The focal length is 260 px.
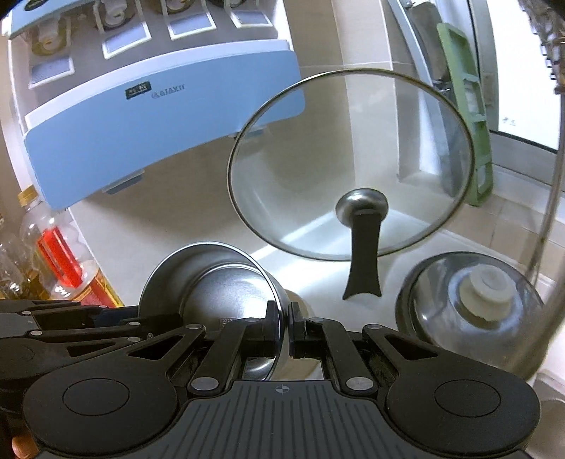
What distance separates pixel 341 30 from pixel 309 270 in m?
0.436

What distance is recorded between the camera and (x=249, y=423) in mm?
45

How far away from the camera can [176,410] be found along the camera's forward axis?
0.154 ft

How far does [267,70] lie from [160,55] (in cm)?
11.6

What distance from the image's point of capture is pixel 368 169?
466 millimetres

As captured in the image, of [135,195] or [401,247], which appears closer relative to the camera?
[135,195]

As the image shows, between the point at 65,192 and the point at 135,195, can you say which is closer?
the point at 65,192

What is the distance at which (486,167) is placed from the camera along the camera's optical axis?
326mm

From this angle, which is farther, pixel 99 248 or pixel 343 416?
pixel 99 248

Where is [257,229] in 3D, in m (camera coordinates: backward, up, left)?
(-0.402, 0.029, 0.031)

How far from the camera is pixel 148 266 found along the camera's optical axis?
329 mm

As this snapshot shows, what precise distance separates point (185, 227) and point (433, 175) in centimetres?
44.7

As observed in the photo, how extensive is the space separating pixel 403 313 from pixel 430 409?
220 mm

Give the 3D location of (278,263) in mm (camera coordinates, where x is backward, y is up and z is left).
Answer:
(-446, -24, 1)

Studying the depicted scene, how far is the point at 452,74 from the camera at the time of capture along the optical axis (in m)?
0.248

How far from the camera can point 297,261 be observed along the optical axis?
1.535 ft

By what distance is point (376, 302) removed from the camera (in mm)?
368

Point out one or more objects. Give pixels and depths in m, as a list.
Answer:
- blue dispenser (148, 141): 0.209 m
